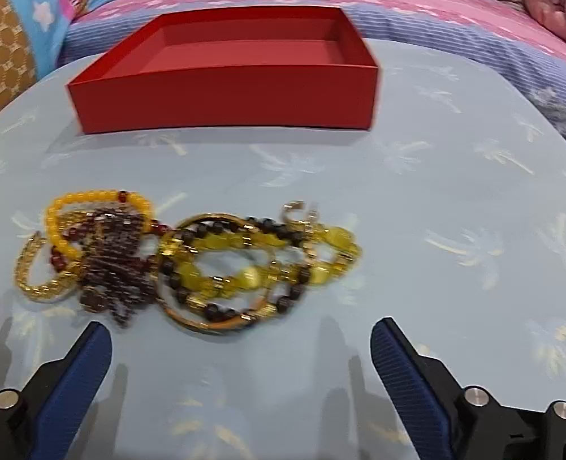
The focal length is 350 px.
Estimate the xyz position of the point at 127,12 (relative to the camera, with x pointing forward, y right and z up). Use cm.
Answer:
(48.0, -25.8, 38.3)

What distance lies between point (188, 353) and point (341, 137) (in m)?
0.18

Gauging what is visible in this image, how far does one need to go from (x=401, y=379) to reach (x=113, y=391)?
112mm

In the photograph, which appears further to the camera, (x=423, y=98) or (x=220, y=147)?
(x=423, y=98)

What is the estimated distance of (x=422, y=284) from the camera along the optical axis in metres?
0.16

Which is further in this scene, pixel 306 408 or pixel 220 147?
pixel 220 147

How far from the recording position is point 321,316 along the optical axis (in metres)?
0.15

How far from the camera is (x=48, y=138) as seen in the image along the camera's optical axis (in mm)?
262

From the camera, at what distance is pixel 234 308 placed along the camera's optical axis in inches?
6.03

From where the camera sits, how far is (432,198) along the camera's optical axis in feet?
0.66

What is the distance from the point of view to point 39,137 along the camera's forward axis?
0.864 ft

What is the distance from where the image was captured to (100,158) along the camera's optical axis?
23.3cm

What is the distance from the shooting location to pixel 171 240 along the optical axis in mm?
162

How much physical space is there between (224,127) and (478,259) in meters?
0.20

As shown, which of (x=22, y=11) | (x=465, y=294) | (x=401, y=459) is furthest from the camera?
(x=22, y=11)

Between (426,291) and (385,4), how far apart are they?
541mm

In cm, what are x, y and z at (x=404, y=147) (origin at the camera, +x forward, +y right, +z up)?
(23.9, 8.9, 5.9)

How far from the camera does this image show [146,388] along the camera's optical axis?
0.412ft

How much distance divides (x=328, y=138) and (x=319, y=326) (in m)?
0.14

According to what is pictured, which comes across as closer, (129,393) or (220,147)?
(129,393)

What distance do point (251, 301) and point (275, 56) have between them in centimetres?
31.3

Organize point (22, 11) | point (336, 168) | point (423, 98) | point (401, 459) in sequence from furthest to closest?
point (22, 11) > point (423, 98) > point (336, 168) > point (401, 459)

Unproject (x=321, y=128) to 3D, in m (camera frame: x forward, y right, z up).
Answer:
(0.252, 0.030, 0.075)
